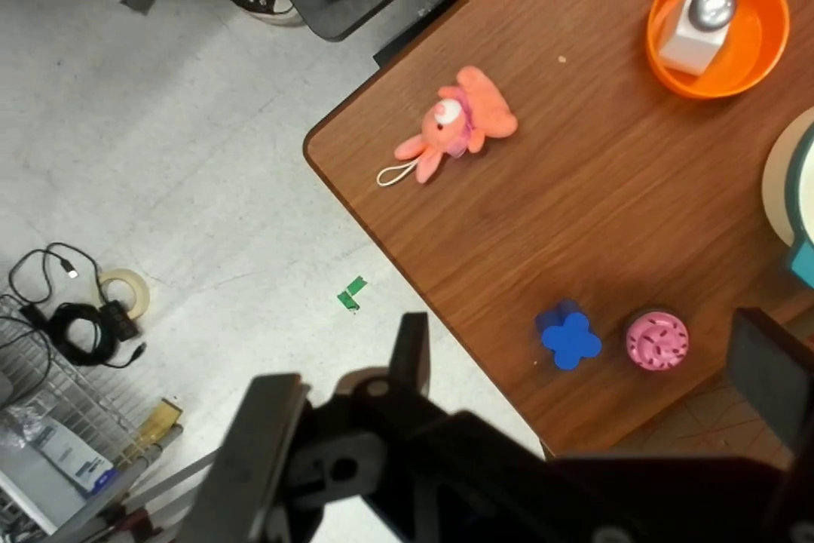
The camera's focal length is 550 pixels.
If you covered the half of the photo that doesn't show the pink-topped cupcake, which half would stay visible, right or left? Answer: right
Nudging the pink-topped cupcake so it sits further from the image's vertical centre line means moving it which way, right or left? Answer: right
